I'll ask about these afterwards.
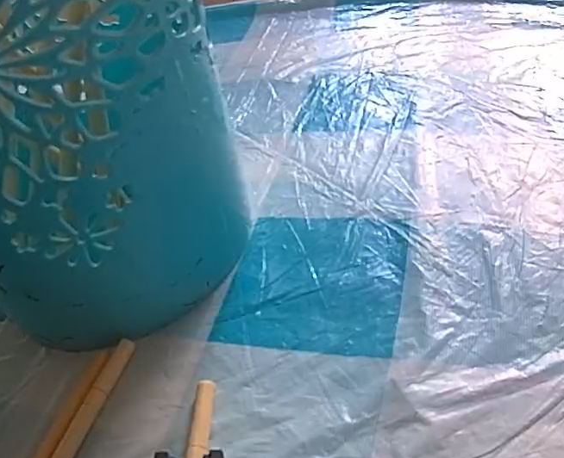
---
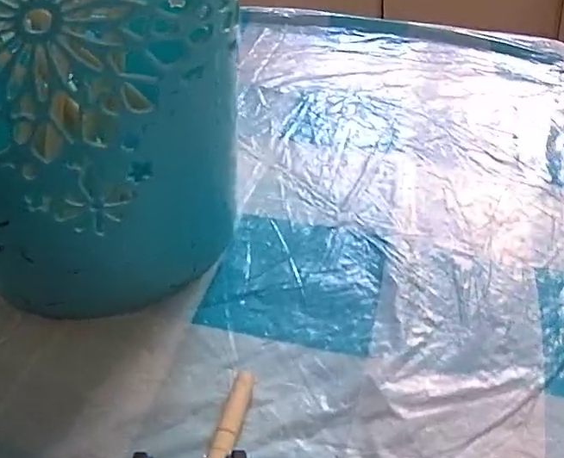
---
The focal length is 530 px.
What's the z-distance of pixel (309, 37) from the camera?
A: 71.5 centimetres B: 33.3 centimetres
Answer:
B
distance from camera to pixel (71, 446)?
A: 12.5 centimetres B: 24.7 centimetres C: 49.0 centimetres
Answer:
A
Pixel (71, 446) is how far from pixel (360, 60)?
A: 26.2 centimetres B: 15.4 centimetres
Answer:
A
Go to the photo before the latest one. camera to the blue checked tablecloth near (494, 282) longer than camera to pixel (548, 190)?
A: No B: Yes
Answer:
A
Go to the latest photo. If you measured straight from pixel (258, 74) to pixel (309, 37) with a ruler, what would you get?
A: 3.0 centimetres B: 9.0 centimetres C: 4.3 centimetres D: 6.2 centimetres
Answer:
D
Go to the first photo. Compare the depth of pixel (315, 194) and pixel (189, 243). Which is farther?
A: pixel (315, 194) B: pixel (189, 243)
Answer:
A
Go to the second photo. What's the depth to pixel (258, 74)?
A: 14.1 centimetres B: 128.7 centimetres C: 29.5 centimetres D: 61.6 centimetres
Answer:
C
